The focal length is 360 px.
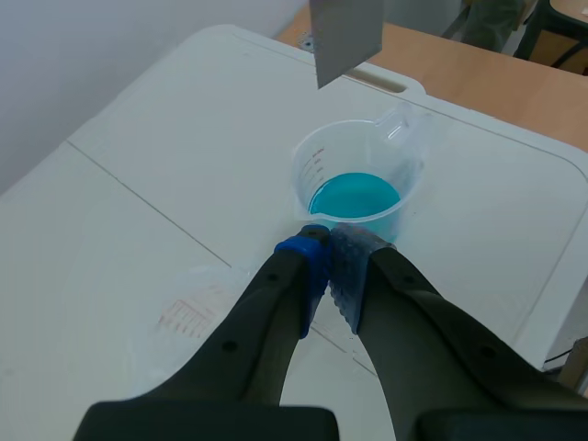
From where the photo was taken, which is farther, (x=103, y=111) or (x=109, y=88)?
(x=109, y=88)

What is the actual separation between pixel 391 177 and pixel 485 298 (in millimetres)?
121

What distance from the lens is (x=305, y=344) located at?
28.2 cm

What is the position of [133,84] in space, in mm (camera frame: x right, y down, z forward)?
(-222, -196, 488)

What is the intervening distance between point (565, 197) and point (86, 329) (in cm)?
43.3

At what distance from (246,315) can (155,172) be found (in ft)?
1.196

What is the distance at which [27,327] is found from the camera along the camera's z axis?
33.3cm

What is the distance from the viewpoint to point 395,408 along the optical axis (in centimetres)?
8.9

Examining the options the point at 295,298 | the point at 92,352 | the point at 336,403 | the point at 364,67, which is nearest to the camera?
the point at 295,298

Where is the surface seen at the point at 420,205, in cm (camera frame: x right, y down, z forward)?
(11.1, -2.0, 32.4)

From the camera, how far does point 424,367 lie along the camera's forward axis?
7.6cm

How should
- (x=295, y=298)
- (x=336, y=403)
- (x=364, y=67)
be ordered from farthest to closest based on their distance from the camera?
(x=364, y=67) > (x=336, y=403) > (x=295, y=298)

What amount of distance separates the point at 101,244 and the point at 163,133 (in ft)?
0.494

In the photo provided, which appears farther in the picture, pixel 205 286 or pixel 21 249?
pixel 21 249

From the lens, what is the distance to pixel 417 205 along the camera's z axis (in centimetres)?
32.4

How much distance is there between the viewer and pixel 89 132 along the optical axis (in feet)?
1.488

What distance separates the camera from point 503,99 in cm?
64.8

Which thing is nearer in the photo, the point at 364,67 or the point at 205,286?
the point at 205,286

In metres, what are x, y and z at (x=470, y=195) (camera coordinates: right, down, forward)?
(0.155, -0.029, 0.320)

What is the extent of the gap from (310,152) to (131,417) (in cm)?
27.1

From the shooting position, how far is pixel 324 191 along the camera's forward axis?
1.061 ft

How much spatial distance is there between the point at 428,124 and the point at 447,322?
13.23 inches

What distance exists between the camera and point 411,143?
0.288 m
